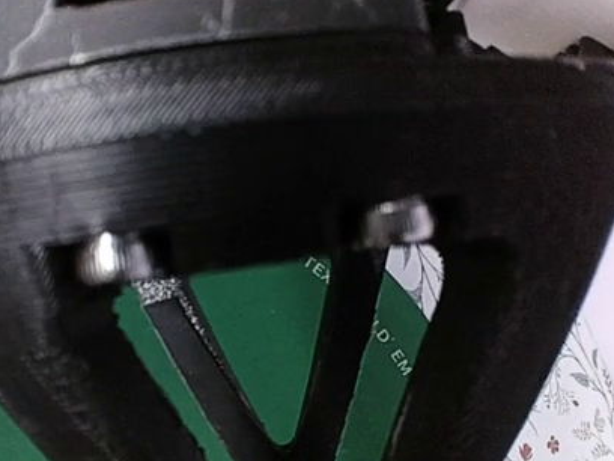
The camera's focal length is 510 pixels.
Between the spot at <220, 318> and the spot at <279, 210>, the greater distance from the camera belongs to the spot at <220, 318>.
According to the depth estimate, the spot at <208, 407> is 110 millimetres from the camera.
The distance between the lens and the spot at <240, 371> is 308 millimetres.
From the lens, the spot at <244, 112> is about 32 millimetres away.
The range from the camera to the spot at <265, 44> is 33 millimetres.
